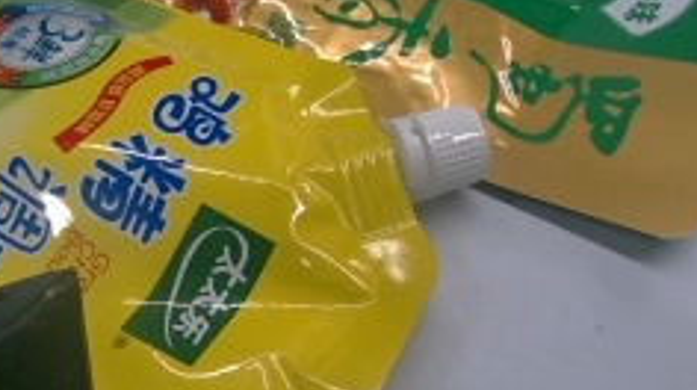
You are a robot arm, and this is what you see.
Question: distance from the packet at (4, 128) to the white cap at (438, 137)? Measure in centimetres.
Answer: 10.2 centimeters

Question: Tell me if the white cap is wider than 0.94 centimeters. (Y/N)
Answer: Y

